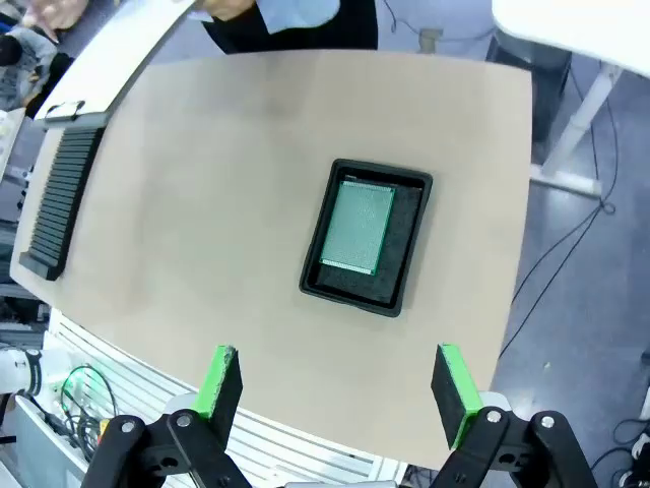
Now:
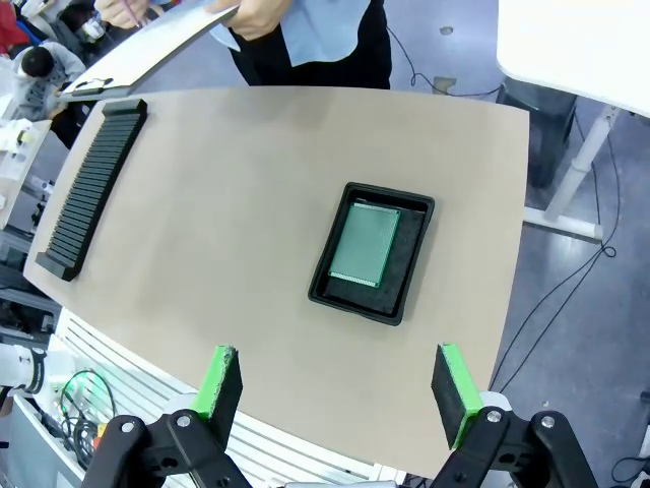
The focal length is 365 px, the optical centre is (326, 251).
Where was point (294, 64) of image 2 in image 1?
[271, 32]
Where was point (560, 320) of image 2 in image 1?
[559, 279]
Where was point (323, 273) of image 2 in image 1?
[314, 262]
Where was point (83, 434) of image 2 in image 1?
[87, 430]
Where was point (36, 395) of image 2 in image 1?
[36, 397]
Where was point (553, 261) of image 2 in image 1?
[551, 218]
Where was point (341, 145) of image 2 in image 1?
[326, 117]
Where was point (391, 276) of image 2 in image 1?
[388, 261]
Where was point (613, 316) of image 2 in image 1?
[613, 275]
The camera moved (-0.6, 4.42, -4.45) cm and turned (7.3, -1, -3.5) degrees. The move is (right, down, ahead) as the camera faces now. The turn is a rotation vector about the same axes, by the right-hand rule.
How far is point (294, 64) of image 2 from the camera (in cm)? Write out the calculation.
Match in image 1: (271, 32)
Lens distortion: too large to triangulate
Depth ≈ 69.0 cm
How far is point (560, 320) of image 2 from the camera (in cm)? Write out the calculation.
Match in image 1: (559, 279)
Lens distortion: too large to triangulate
Depth ≈ 119.6 cm
